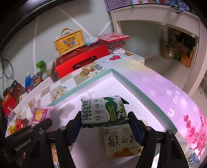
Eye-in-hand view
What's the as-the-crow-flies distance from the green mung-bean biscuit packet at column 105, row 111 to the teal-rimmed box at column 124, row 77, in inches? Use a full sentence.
A string stretched from the green mung-bean biscuit packet at column 105, row 111 to the teal-rimmed box at column 124, row 77 would measure 4.7in.
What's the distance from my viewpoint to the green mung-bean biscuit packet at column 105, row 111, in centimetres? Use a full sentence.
Looking through the camera, the green mung-bean biscuit packet at column 105, row 111 is about 10.4cm away.
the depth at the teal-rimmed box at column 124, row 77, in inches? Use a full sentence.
Looking through the camera, the teal-rimmed box at column 124, row 77 is about 7.6in away.
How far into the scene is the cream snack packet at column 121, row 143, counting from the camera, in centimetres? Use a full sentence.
Along the camera's viewing axis, the cream snack packet at column 121, row 143 is 10.6cm out.
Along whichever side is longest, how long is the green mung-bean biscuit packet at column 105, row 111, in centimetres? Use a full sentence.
The longest measurement of the green mung-bean biscuit packet at column 105, row 111 is around 6.0cm.
